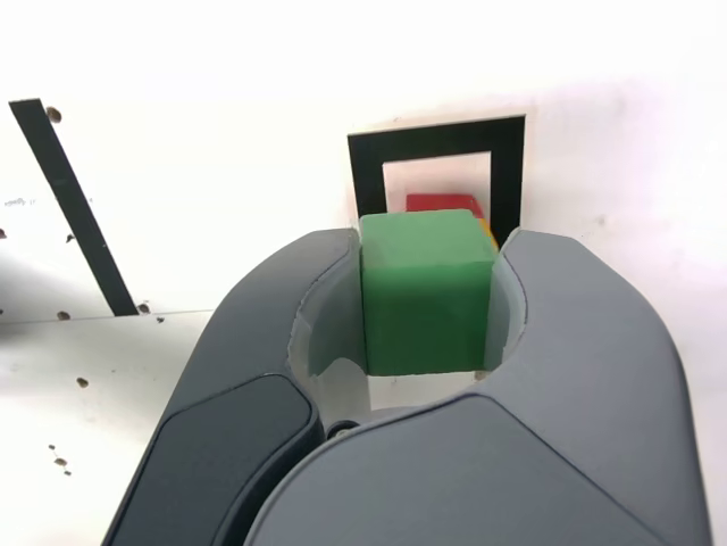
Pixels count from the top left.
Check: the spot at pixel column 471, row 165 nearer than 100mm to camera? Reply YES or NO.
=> NO
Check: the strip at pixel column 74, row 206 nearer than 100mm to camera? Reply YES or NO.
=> NO
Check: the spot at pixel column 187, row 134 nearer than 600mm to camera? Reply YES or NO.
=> YES
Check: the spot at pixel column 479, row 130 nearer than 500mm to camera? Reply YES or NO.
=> YES
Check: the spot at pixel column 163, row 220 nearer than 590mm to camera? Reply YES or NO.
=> YES
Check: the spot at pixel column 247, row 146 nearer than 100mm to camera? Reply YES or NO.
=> NO
